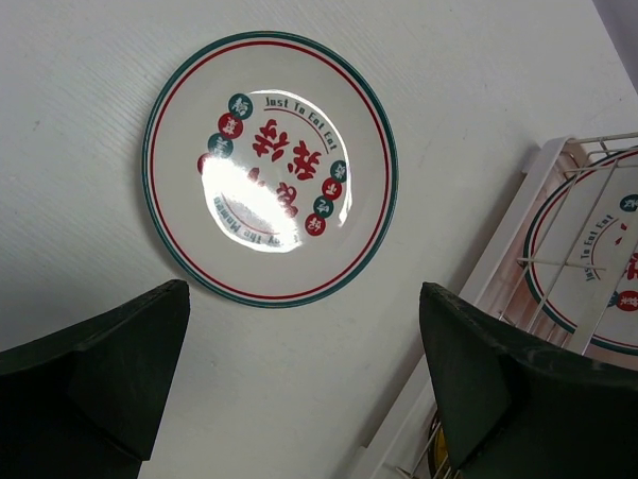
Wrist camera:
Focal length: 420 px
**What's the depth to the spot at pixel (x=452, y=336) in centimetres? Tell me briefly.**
11.1 cm from the camera.

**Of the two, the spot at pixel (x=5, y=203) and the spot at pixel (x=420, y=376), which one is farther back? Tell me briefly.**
The spot at pixel (x=420, y=376) sits farther back.

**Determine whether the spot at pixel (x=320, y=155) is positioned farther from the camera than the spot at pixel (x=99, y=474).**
Yes

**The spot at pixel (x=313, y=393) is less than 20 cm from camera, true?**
No

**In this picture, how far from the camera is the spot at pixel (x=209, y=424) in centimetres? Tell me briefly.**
It's roughly 31.6 cm from the lens.

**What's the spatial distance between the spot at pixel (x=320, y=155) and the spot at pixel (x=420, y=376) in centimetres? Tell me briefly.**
~21.4 cm

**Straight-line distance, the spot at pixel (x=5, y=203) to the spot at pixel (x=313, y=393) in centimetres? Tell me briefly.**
About 26.3 cm.

